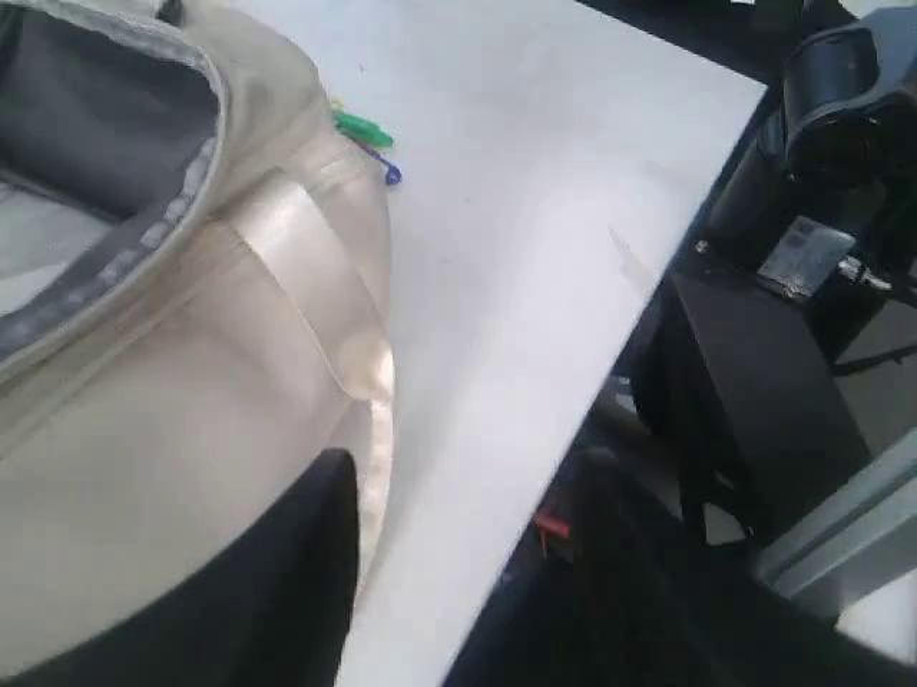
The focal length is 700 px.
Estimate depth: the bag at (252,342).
11.8 inches.
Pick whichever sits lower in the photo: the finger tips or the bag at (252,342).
The finger tips.
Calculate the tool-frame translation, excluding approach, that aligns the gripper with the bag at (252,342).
Left: 3.4 inches / down: 1.8 inches.
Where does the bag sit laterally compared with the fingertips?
Left: 3.4 inches.
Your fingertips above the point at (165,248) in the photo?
No.
